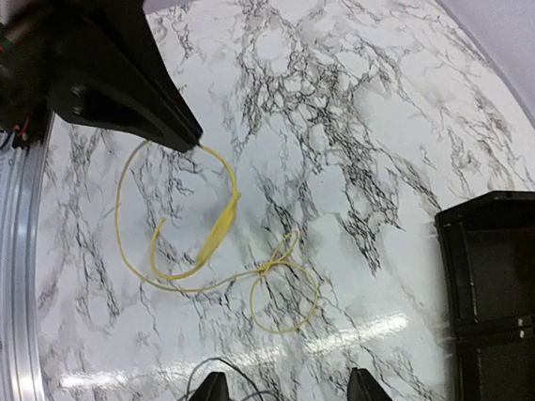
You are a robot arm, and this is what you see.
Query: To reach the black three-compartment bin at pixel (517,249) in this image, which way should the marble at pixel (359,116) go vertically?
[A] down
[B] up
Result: A
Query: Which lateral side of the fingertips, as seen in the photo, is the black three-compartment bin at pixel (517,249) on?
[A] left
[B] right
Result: B
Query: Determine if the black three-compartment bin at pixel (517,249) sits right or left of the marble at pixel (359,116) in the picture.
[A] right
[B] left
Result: A
